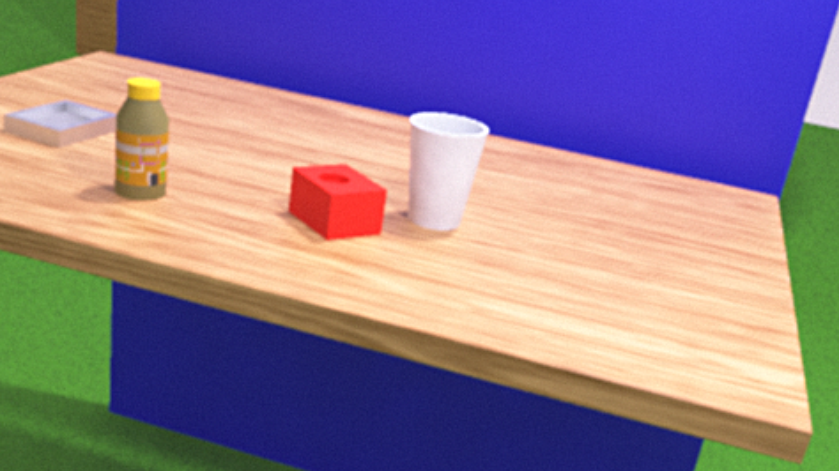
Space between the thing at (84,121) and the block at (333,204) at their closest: 27 cm
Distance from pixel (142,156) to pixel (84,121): 20 cm
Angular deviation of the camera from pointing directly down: 69 deg
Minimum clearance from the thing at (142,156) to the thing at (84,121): 12 cm
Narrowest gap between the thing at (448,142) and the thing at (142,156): 23 cm
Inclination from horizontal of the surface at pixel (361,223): 90 deg
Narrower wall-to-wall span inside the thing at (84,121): 6 cm
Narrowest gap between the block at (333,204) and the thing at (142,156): 12 cm
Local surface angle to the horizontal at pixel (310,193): 89 deg
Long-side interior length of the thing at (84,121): 8 cm
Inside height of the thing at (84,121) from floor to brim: 1 cm
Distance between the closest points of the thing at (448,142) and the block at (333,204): 5 cm
